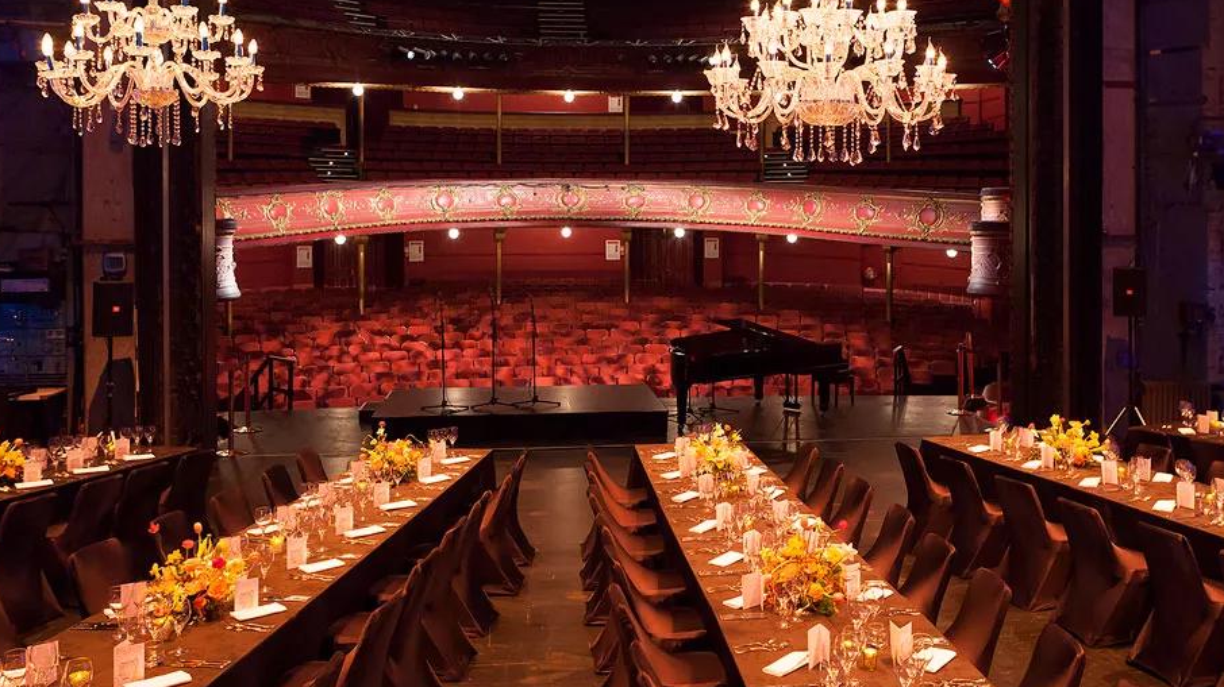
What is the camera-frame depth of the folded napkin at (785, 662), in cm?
382.8
